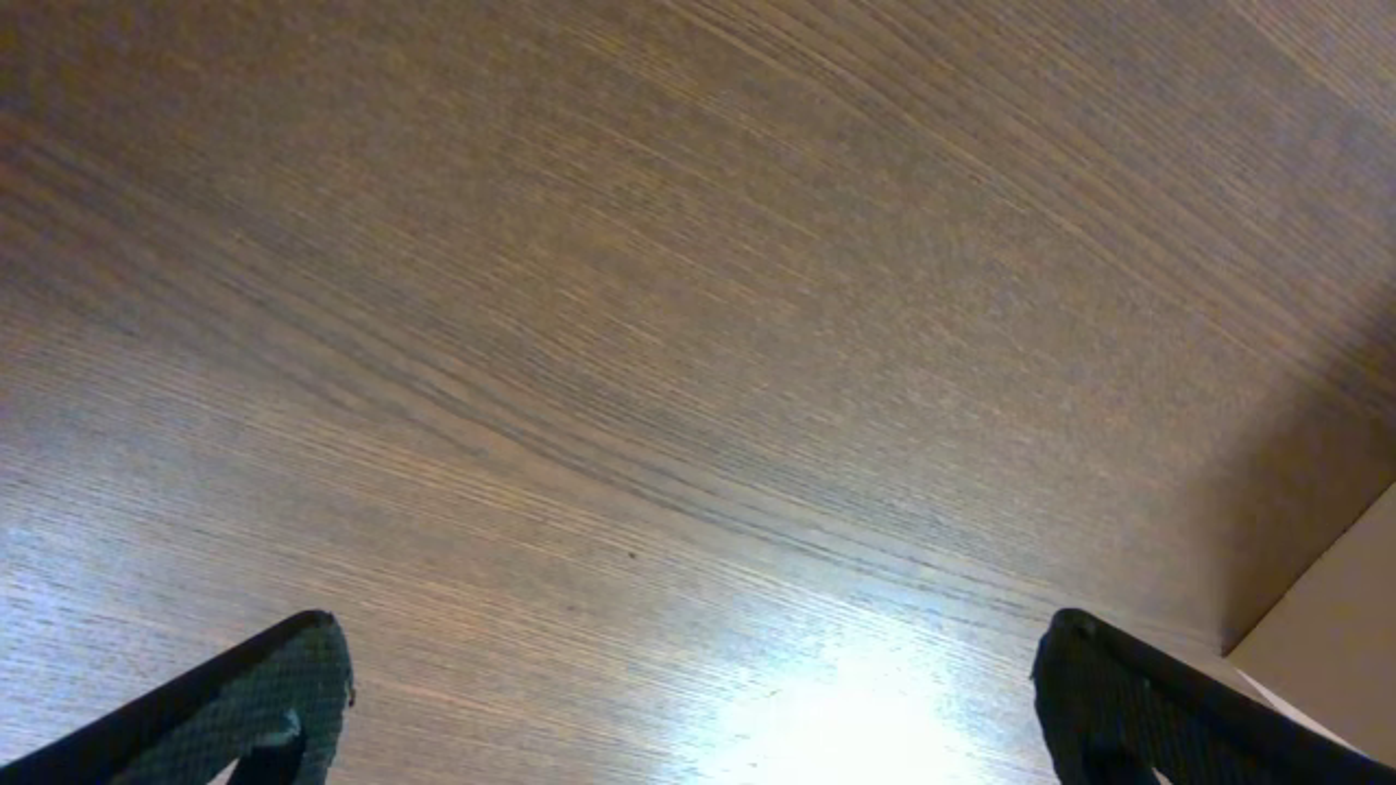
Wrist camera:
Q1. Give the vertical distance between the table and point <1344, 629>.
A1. Its height is 32 millimetres.

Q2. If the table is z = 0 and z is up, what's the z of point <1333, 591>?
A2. Its height is 16 millimetres.

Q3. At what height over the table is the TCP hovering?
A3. The tips are 173 millimetres up.

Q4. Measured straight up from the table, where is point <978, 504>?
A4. It's 0 millimetres up.

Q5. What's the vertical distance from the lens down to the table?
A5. It's 254 millimetres up.

